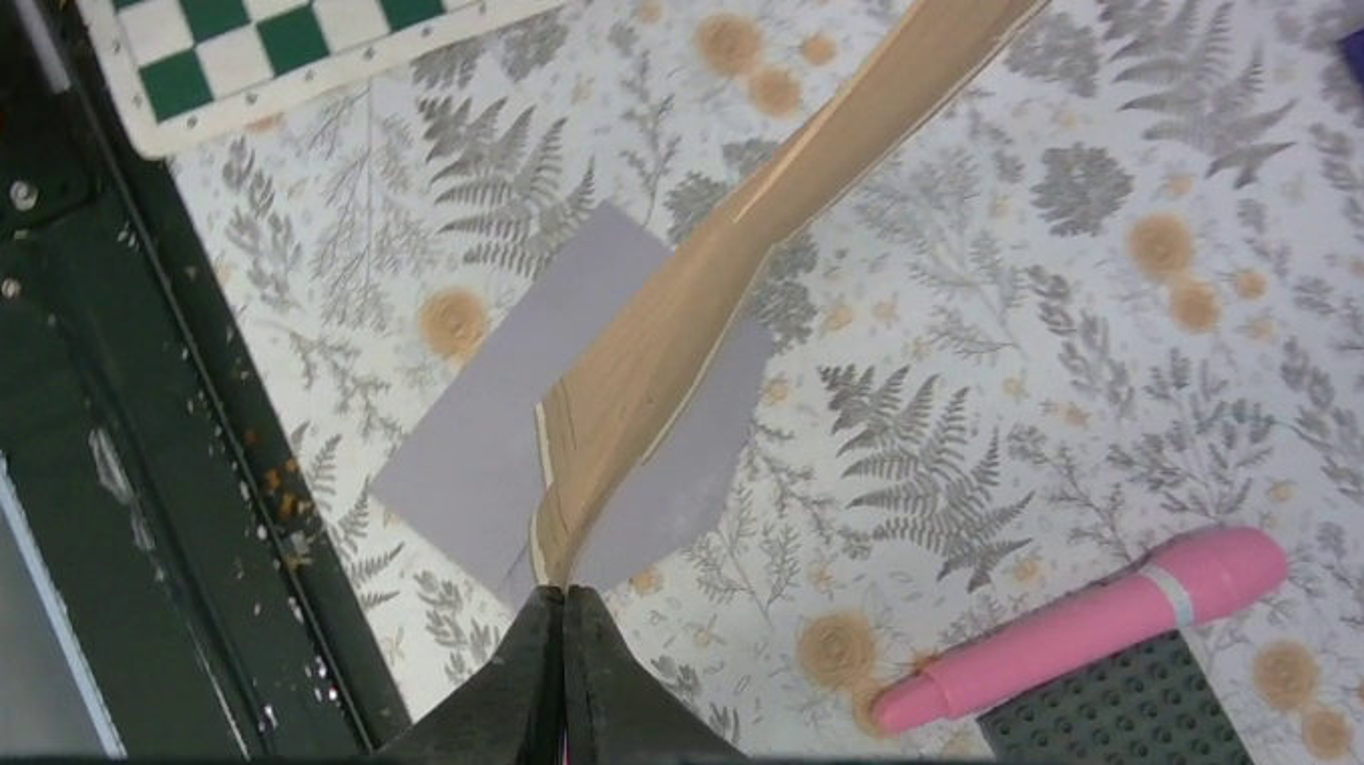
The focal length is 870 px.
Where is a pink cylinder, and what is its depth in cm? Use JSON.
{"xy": [1097, 623], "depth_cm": 47.0}
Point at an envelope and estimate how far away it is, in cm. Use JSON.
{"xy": [475, 432], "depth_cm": 50.0}
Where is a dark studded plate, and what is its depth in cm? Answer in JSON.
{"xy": [1138, 733], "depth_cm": 48.6}
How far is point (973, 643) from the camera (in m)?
0.495
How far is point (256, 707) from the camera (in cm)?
48.5
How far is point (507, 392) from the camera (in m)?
0.502
